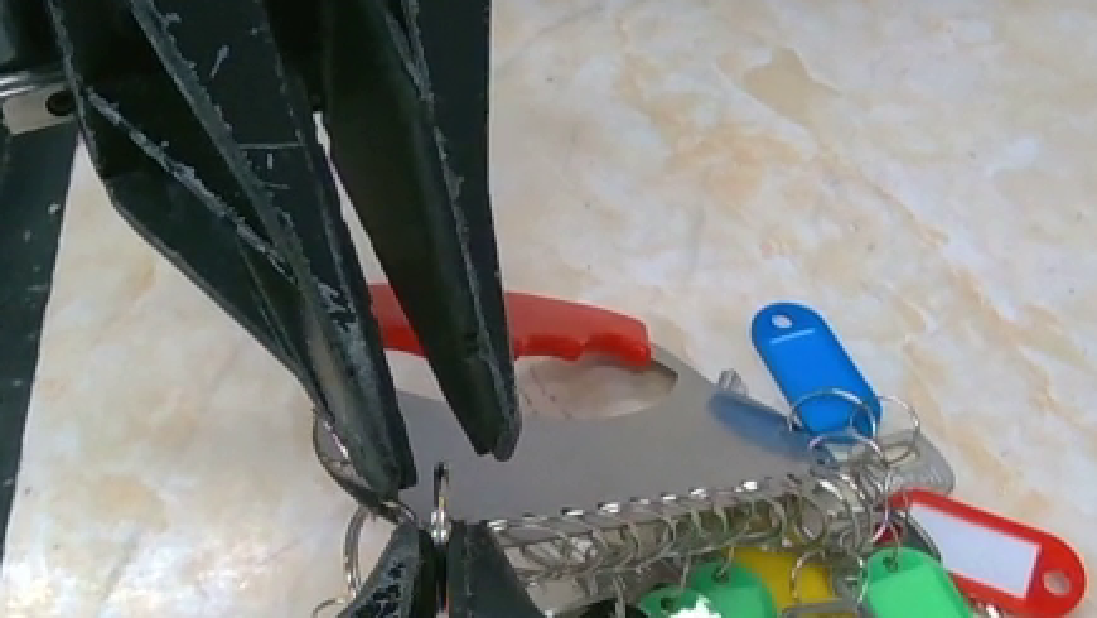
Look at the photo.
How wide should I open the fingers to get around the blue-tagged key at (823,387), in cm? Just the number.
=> 2.0
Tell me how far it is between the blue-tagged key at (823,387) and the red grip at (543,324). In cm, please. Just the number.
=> 7.4
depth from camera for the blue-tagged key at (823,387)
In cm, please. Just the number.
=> 25.6
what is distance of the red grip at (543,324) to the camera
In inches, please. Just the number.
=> 10.3
